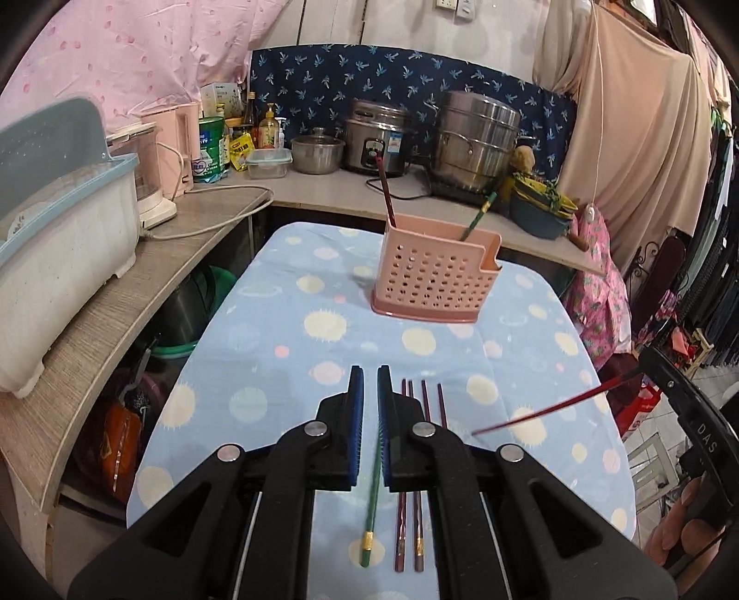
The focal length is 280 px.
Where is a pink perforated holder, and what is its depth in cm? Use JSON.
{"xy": [434, 282], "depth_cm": 40.4}
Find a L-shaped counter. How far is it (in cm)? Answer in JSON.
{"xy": [139, 259], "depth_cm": 36.9}
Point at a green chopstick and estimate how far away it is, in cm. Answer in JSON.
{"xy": [372, 508], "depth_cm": 22.5}
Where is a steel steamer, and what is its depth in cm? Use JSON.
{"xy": [476, 143], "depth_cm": 71.1}
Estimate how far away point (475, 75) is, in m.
0.83
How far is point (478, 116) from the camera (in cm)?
66.8
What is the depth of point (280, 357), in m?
0.35
